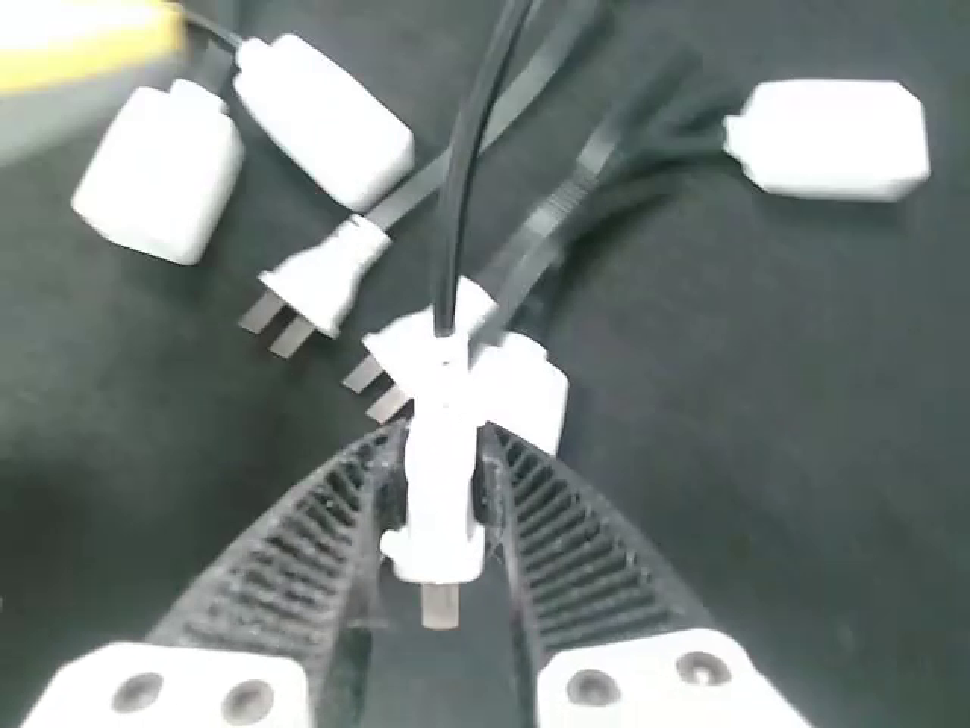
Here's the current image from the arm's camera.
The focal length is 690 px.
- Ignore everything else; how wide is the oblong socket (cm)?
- 3.8cm.
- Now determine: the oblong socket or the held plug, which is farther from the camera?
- The oblong socket.
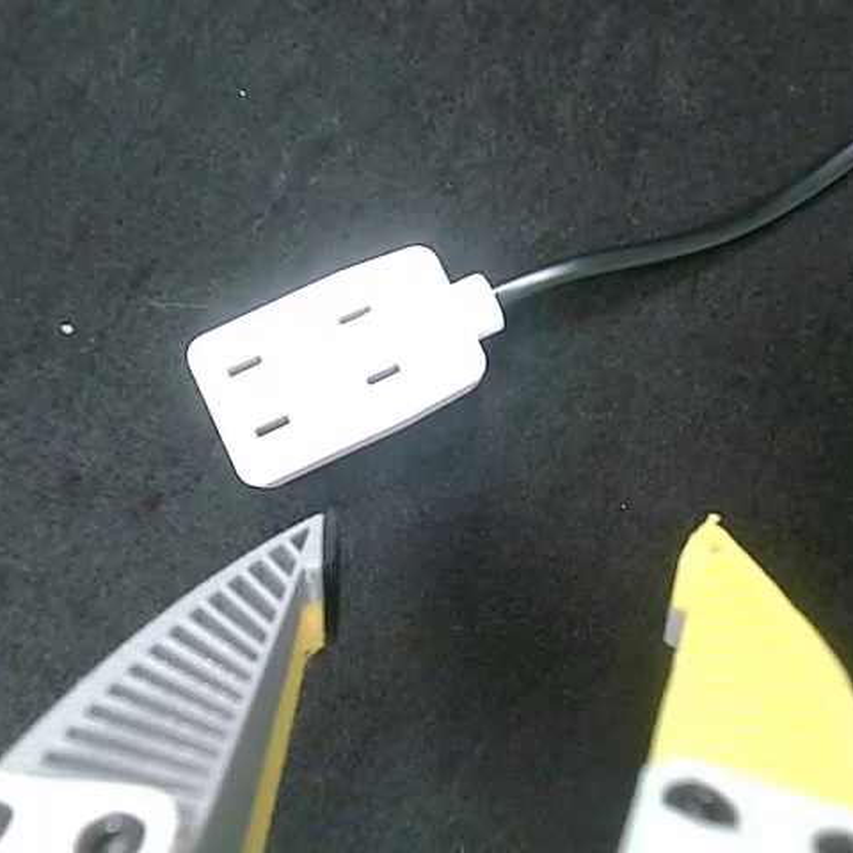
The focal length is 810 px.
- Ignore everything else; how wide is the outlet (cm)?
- 3.1cm.
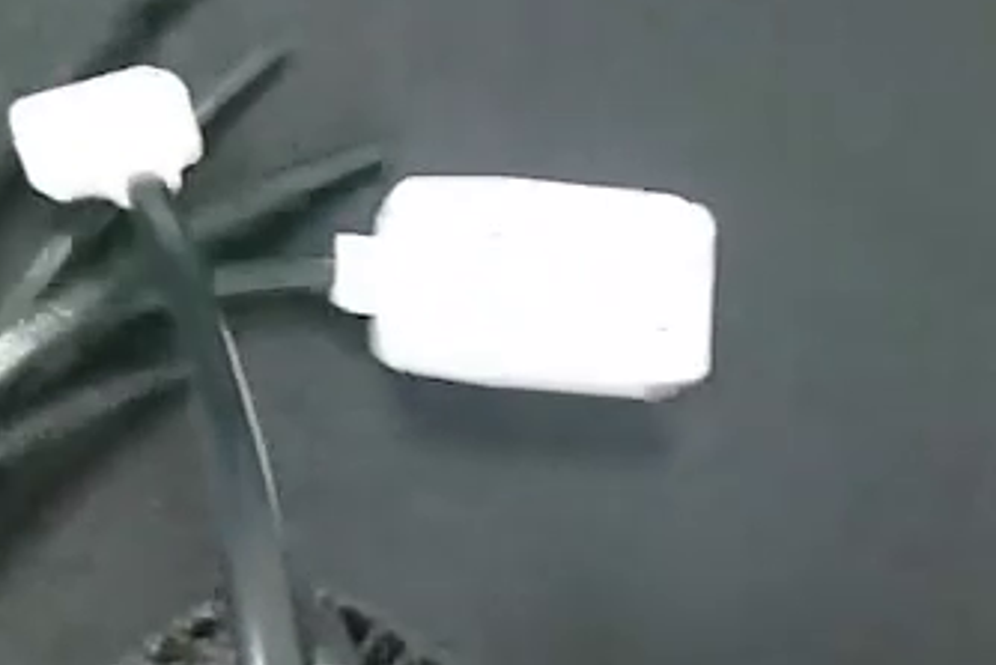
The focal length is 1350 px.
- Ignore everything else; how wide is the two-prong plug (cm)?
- 2.6cm.
